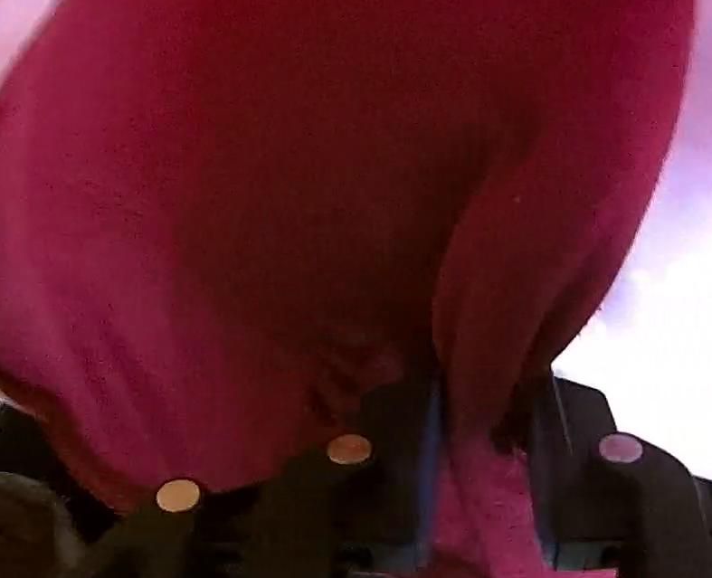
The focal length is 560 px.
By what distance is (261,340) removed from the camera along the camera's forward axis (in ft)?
0.513

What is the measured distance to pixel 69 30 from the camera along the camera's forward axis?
9.44 inches

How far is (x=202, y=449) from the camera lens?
0.541ft

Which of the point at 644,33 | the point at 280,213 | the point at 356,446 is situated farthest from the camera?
the point at 280,213

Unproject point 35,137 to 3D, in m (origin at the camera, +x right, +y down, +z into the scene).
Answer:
(-0.157, -0.064, 0.228)

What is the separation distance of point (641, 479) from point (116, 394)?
0.177 metres

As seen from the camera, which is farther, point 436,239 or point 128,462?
point 128,462

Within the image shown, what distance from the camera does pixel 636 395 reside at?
0.382ft

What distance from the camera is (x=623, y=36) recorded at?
111 mm

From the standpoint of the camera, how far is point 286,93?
0.165 meters

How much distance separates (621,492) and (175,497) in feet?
0.213

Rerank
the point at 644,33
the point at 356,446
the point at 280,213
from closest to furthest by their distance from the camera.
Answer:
1. the point at 356,446
2. the point at 644,33
3. the point at 280,213

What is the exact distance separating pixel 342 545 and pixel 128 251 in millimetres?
153

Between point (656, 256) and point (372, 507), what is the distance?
0.082m

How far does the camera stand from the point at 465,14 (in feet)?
0.452

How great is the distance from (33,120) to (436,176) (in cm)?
21.1

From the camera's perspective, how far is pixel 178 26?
7.93 inches

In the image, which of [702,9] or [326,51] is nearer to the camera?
[702,9]

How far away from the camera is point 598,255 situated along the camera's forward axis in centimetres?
10.3

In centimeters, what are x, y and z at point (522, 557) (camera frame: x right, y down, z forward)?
(3.3, 6.0, 10.8)

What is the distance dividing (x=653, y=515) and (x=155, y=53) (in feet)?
0.740

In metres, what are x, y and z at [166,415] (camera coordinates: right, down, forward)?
(-0.064, 0.043, 0.175)

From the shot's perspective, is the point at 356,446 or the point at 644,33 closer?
the point at 356,446
